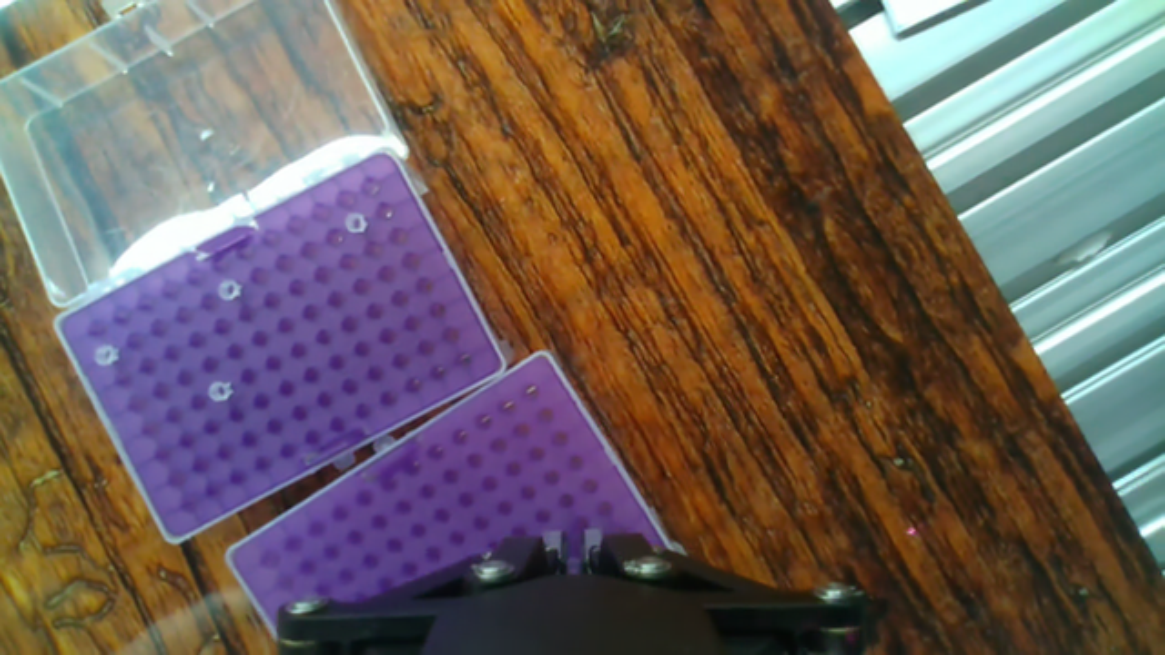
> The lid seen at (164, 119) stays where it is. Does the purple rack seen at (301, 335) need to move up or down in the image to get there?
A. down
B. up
B
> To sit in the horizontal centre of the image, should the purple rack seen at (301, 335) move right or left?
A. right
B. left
A
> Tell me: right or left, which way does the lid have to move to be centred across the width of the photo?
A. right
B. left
A
